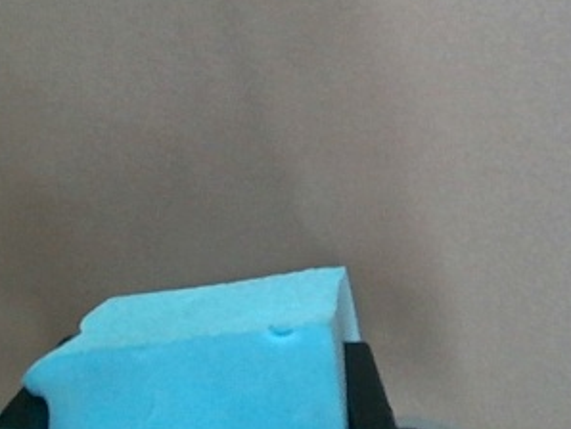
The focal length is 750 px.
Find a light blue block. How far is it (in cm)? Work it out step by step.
Position in the image: (198, 399)
Edge pixels: (50, 420), (345, 420)
Size in the image = 345 - 50 = 295 px
Real size: about 4.9 cm
Depth = focal length * real size / size in the image = 750 * 4.9 / 295 = 12.5 cm
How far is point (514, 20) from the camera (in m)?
0.169
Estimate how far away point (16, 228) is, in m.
0.196
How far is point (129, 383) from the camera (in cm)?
12.0
